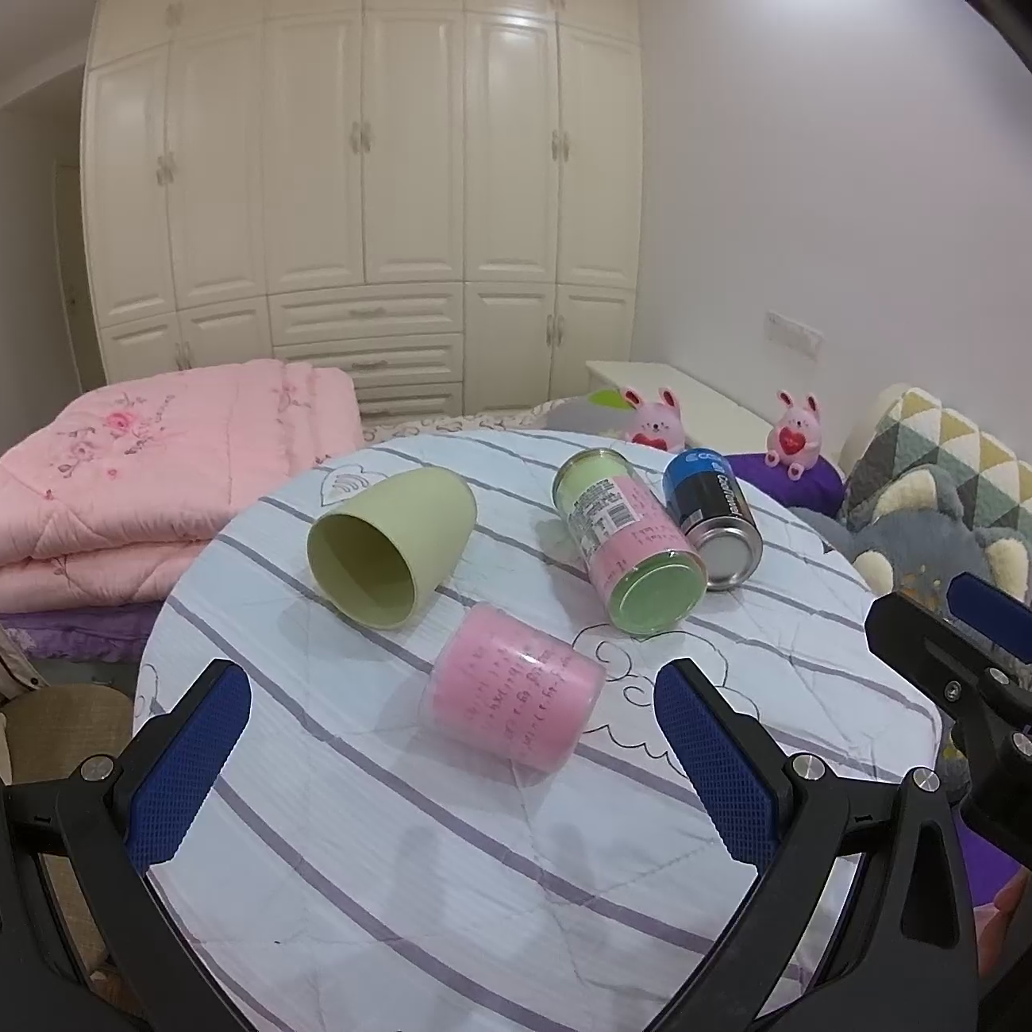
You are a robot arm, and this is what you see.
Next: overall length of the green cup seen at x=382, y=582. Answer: 0.115 m
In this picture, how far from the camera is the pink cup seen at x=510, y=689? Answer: 0.192 m
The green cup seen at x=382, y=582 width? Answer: 0.070 m
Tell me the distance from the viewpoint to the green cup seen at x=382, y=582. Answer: 0.320 m
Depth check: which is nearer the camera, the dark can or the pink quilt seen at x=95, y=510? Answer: The dark can
